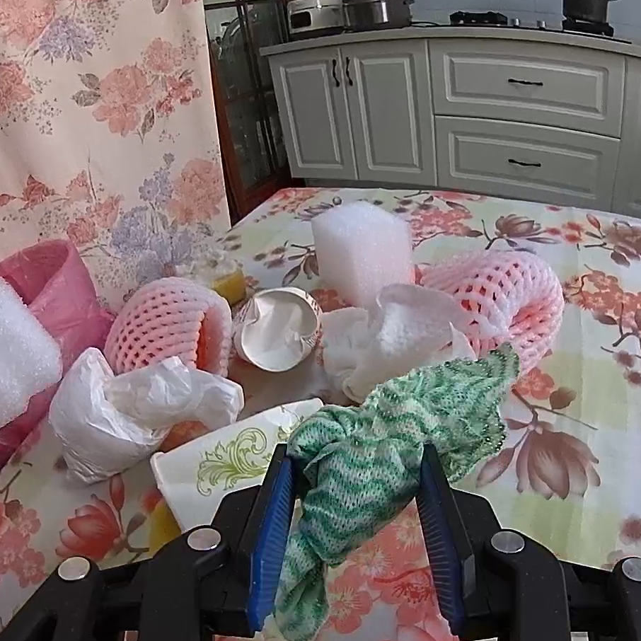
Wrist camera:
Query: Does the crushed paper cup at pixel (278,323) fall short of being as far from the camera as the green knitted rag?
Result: No.
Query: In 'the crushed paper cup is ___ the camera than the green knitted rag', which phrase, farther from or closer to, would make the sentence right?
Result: Farther from.
